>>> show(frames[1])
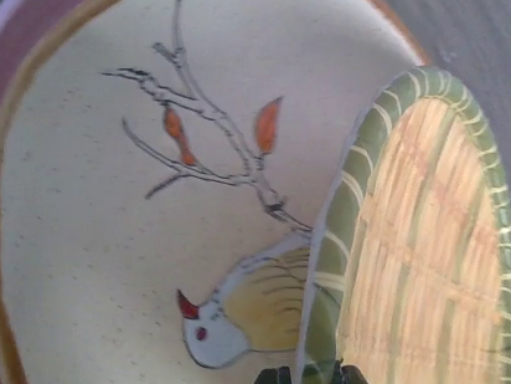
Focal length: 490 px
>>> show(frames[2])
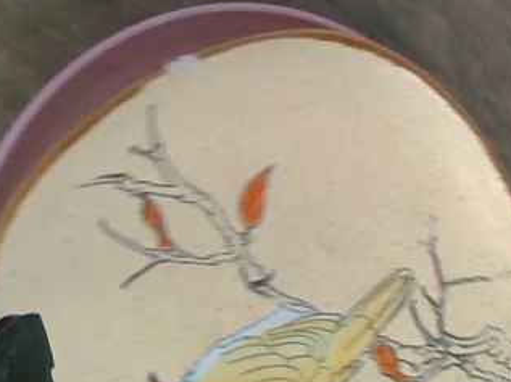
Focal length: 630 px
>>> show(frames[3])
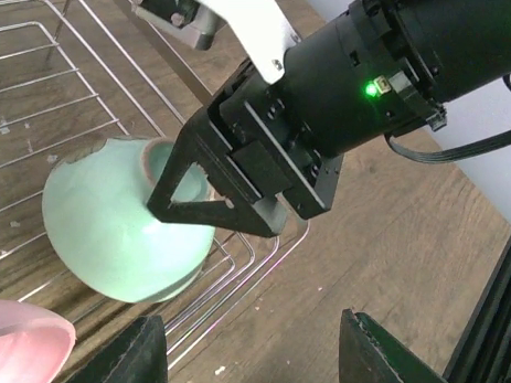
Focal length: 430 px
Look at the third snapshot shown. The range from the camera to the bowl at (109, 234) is 245 millimetres.
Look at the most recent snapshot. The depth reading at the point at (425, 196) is 555 millimetres.
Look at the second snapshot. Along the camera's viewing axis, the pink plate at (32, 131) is 184 millimetres out.
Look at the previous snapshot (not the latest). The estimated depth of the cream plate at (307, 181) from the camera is 216 millimetres.
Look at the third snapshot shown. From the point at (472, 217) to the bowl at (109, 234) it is 506 millimetres.
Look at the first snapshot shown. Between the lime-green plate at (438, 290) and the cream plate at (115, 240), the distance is 101 millimetres.
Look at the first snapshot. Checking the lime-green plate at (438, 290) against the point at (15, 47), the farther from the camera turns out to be the lime-green plate at (438, 290).
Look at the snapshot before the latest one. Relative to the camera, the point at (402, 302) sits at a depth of 230 millimetres.
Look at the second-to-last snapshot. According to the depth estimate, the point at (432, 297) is 236 millimetres from the camera.
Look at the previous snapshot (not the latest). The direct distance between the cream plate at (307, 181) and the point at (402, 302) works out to 57 millimetres.
